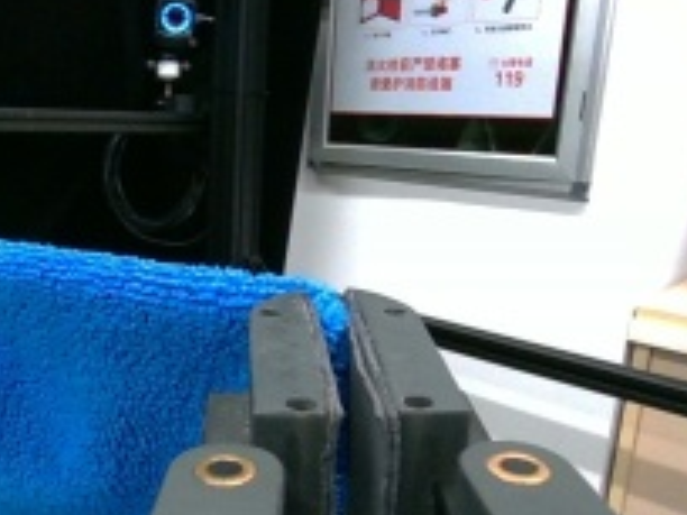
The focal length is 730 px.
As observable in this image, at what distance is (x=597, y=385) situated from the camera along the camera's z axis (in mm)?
1060

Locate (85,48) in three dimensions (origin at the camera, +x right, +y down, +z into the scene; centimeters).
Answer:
(-47.1, -38.2, 131.7)

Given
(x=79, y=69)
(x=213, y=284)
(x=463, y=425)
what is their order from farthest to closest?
(x=79, y=69), (x=213, y=284), (x=463, y=425)

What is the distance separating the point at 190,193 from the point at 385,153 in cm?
41.8

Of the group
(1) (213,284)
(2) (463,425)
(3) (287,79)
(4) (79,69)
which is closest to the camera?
(2) (463,425)

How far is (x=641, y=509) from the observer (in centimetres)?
138.2

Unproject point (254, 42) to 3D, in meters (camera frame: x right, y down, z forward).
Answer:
(-0.173, -0.410, 1.412)

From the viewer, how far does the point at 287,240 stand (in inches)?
64.48

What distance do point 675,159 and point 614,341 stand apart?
0.335m

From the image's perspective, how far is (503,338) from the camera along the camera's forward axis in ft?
3.812

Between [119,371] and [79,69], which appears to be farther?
[79,69]

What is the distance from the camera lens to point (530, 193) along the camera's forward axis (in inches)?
55.56

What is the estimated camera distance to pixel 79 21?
1.298 metres

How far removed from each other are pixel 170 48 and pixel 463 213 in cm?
65.6

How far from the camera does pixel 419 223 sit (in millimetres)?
1560

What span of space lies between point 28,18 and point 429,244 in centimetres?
87.2

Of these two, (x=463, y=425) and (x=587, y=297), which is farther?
(x=587, y=297)

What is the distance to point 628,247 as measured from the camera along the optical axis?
51.89 inches

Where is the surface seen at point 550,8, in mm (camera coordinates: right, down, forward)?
(351, -428, 1337)

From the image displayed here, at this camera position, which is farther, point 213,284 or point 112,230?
point 112,230

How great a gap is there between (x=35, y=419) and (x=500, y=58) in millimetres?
1345

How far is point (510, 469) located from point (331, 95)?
1611mm

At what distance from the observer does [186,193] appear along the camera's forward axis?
1538 mm
